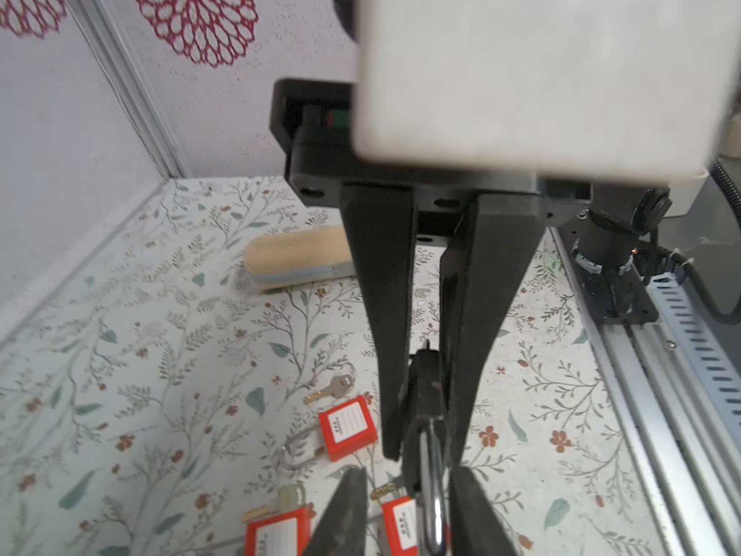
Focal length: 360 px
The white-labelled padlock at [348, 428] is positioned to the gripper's left.
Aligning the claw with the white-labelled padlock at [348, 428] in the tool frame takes 5cm to the left and 17cm down.
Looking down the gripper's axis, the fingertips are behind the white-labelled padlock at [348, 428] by 17cm.
